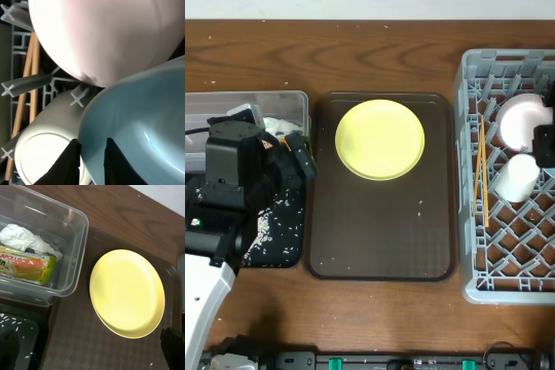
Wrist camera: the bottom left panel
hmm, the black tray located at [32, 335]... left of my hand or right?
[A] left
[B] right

A

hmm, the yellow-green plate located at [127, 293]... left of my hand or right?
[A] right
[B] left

A

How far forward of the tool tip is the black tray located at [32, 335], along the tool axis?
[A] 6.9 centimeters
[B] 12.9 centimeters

B

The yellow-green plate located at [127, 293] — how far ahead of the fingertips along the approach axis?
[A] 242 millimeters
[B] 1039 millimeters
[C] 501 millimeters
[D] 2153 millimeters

A

